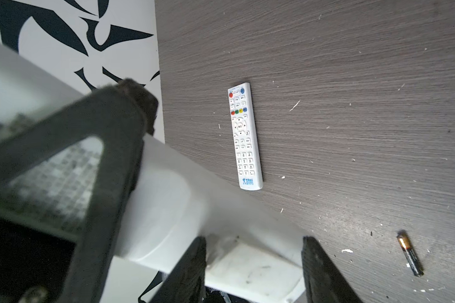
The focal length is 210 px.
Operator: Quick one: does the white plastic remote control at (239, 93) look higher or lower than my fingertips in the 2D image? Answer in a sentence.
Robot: The white plastic remote control at (239, 93) is higher in the 2D image.
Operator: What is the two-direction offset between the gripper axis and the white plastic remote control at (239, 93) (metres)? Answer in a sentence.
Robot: To line the gripper up with the white plastic remote control at (239, 93) in its own frame, it should move 0.027 m left and 0.031 m down.
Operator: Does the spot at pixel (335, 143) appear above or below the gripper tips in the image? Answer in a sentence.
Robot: In the image, the spot at pixel (335, 143) is above the gripper tips.
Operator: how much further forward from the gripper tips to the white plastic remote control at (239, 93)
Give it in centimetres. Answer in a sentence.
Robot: The forward offset of the white plastic remote control at (239, 93) from the gripper's fingertips along the approach axis is 31.1 cm.
